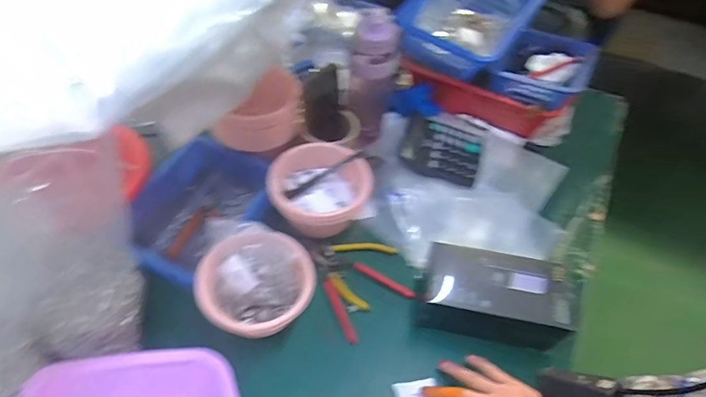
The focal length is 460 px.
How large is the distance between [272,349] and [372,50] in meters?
0.494

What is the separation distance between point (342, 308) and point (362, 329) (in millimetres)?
42

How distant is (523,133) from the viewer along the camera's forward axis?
0.971 m

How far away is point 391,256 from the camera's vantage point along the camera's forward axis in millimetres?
747

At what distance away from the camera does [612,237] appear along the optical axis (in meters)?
1.969

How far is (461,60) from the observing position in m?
0.879

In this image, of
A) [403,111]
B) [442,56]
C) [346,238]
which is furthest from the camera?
[403,111]

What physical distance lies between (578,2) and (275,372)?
1.326 meters

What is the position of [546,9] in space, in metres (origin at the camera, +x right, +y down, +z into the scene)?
(0.499, -0.493, 1.309)

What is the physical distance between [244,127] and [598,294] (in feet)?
5.599

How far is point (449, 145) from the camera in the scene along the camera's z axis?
88.4cm

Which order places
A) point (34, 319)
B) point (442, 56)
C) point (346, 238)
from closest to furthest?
point (34, 319) → point (346, 238) → point (442, 56)

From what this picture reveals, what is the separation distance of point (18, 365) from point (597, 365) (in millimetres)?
2028

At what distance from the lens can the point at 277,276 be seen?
62.3 centimetres

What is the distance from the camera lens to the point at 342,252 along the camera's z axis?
0.745m

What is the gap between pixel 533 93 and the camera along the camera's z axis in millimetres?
901

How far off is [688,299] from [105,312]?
2.058 m

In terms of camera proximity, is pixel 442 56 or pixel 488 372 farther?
pixel 442 56

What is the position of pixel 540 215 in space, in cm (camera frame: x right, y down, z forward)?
(31.9, 3.2, 84.1)

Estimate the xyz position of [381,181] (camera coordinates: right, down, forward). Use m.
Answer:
(0.048, -0.029, 0.858)

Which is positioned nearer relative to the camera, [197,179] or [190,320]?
[190,320]

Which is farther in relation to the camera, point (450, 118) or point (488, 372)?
point (450, 118)

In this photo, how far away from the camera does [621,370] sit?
1.908 m
